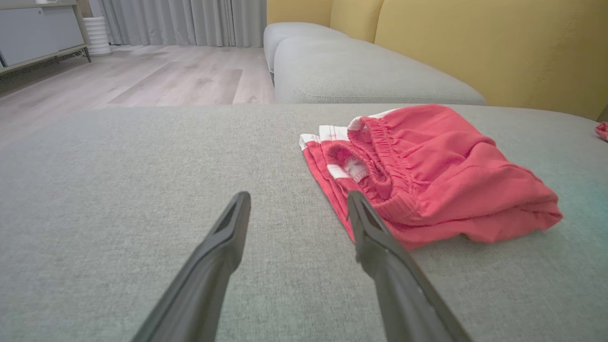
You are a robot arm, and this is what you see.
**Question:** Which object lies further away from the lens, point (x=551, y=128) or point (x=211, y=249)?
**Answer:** point (x=551, y=128)

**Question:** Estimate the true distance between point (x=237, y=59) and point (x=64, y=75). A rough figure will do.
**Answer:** 147 centimetres

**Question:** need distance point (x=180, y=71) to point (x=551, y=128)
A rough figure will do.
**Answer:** 234 centimetres

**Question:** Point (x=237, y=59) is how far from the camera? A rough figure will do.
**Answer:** 256 centimetres

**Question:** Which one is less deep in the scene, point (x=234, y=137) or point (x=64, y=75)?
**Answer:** point (x=234, y=137)

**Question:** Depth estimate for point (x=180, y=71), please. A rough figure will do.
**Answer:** 206 centimetres

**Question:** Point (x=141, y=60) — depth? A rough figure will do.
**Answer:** 237 centimetres

